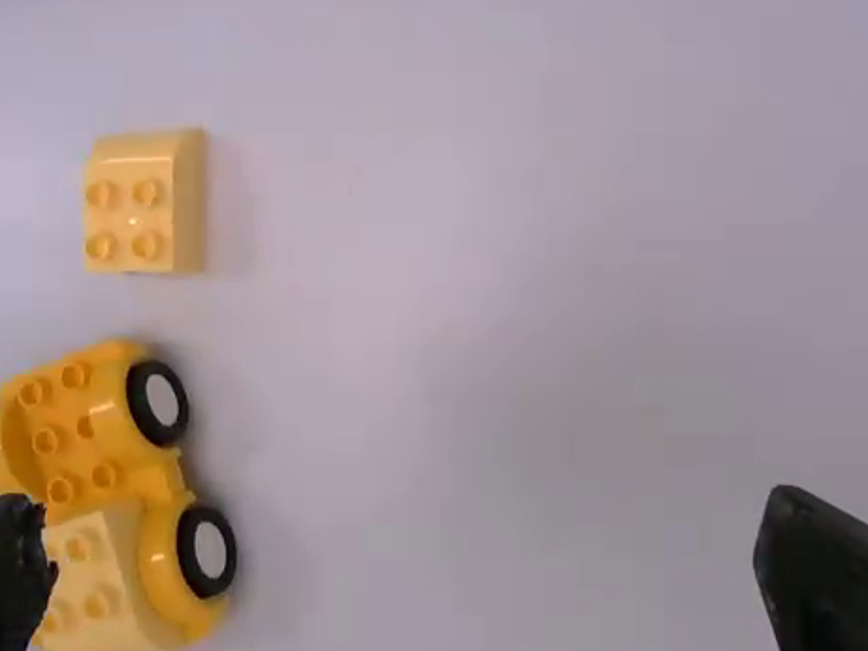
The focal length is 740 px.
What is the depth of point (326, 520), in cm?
23.0
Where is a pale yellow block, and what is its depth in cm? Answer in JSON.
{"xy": [102, 621], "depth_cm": 20.8}
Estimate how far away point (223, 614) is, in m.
0.237
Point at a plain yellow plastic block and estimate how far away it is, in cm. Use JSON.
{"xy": [144, 179], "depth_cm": 22.8}
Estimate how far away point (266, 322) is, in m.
0.237
